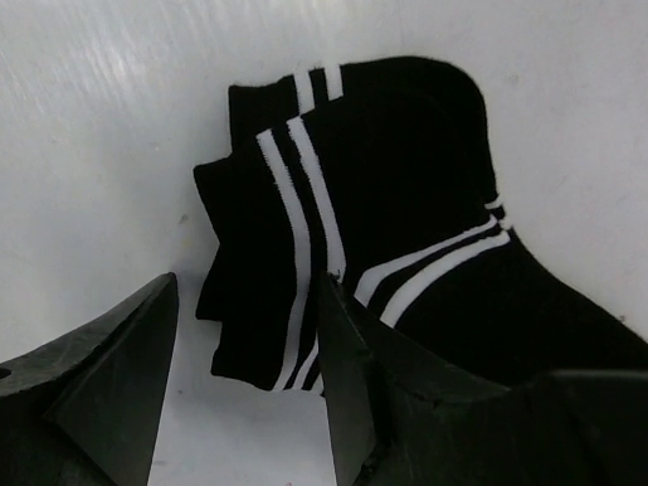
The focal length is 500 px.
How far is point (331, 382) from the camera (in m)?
0.12
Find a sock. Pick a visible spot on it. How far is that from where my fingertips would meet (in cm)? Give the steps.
Where the fingertips would meet: pixel (245, 288), depth: about 14.9 cm
Sock: pixel (346, 188), depth: about 13.9 cm
Ahead = object depth - fingertip depth = 13.9 - 14.9 = -1.0 cm
Right of the fingertips: about 2.9 cm
Down from the fingertips: about -2.9 cm
Distance = sqrt(ahead^2 + right^2 + down^2) = sqrt((-1.0)^2 + 2.9^2 + (-2.9)^2) = 4.2 cm
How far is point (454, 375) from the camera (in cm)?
7.7
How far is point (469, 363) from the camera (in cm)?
15.6
